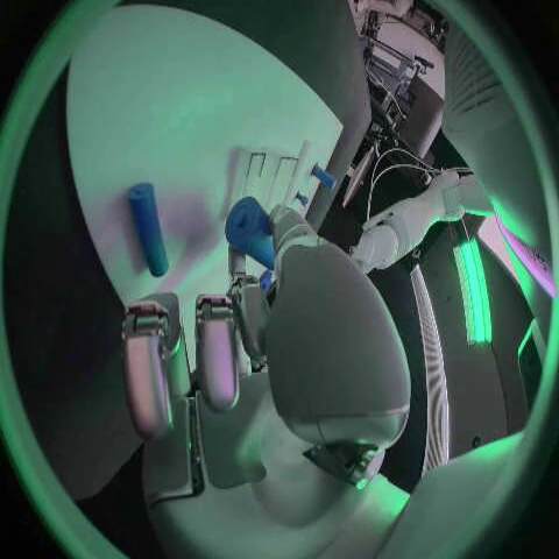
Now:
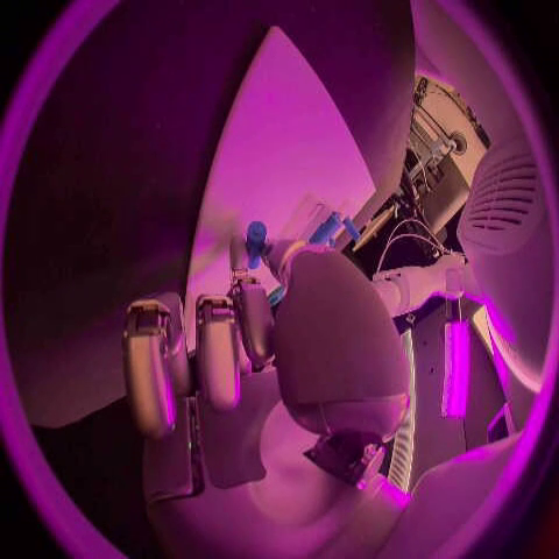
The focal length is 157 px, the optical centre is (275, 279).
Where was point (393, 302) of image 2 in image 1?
[390, 246]
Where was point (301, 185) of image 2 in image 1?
[218, 144]
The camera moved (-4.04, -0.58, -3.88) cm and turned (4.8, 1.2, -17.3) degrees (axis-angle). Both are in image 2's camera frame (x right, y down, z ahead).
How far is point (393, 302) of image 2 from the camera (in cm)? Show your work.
Same point in image 1: (390, 246)
Lens distortion: too large to triangulate
Depth by eye ≈ 34.8 cm
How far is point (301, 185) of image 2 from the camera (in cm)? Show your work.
Same point in image 1: (218, 144)
Lens distortion: too large to triangulate
Depth by eye ≈ 13.0 cm
